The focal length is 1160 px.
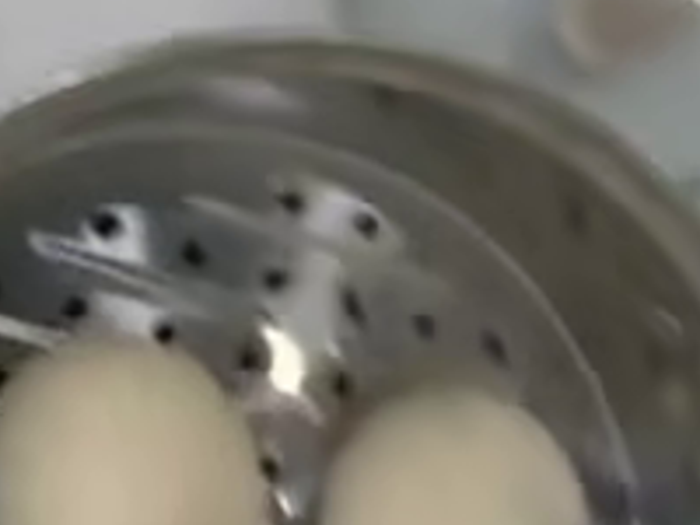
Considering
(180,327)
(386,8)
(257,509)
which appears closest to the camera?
(257,509)

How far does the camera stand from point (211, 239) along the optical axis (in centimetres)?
31.3

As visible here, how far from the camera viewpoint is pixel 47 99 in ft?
0.736

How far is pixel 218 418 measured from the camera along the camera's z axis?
0.272 m

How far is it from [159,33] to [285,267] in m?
0.186

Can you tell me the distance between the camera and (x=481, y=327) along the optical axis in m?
0.344

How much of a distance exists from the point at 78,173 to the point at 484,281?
11.9 centimetres

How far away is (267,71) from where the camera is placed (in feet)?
0.853

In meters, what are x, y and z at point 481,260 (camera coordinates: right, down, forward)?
(0.036, 0.000, 0.338)

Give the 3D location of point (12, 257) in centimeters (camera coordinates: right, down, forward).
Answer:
(-8.6, -0.2, 28.9)

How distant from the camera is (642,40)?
551 mm

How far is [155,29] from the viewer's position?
471 millimetres

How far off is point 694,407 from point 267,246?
0.123 metres

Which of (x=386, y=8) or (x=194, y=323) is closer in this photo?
(x=194, y=323)

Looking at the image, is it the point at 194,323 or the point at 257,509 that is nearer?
the point at 257,509

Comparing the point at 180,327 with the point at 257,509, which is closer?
the point at 257,509

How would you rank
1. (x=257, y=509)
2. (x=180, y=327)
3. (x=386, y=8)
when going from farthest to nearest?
1. (x=386, y=8)
2. (x=180, y=327)
3. (x=257, y=509)

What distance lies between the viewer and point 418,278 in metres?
0.338

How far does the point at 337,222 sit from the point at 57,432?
108 mm

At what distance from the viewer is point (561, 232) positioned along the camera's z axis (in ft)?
1.042

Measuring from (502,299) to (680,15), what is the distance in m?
0.266

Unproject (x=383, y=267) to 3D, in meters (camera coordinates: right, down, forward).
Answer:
(0.008, 0.002, 0.333)

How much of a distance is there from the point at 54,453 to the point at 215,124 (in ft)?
0.329
